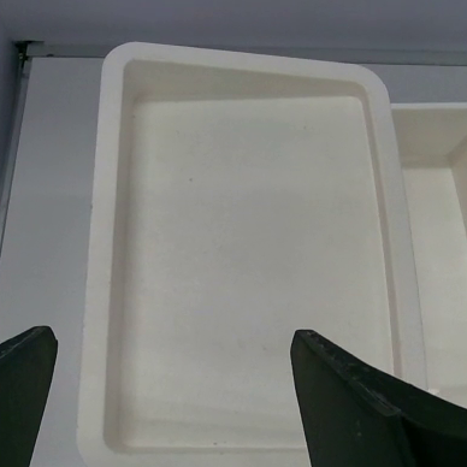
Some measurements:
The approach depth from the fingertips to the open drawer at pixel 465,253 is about 179 mm.
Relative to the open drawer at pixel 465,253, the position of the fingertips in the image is lower.
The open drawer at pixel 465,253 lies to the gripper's right.
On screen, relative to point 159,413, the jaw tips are higher.
